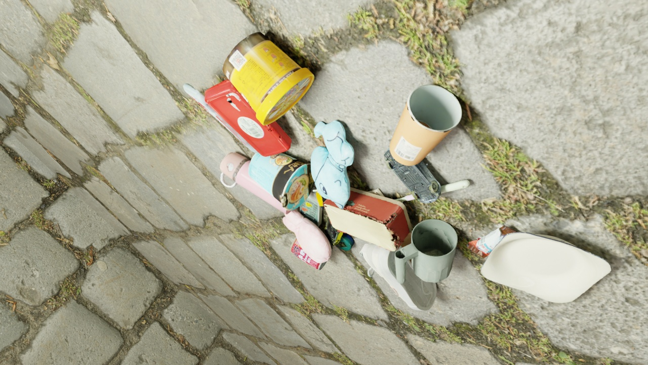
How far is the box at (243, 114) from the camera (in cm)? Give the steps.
Edges: (188, 84), (270, 155)
Physical size parallel to the image plane ≈ 21.3 cm
Size in pixels = √((270 - 188)² + (155 - 84)²) = 108 px
Focal length ≈ 460 px
Depth = focal length × physical size / size in pixels = 460 × 21.3 / 108 = 90.7 cm
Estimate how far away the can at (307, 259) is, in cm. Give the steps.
Edges: (291, 245), (322, 267)
Physical size parallel to the image plane ≈ 10.0 cm
Size in pixels = √((322 - 291)² + (267 - 245)²) = 38 px
Depth = focal length × physical size / size in pixels = 460 × 10.0 / 38 = 121.1 cm
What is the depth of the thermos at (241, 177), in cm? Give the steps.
Edges: (220, 178), (288, 212)
Physical size parallel to the image plane ≈ 17.9 cm
Size in pixels = √((288 - 220)² + (212 - 178)²) = 76 px
Depth = focal length × physical size / size in pixels = 460 × 17.9 / 76 = 108.3 cm
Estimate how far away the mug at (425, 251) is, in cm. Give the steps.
Edges: (428, 219), (428, 282)
Physical size parallel to the image plane ≈ 12.1 cm
Size in pixels = 282 - 219 = 63 px
Depth = focal length × physical size / size in pixels = 460 × 12.1 / 63 = 88.3 cm
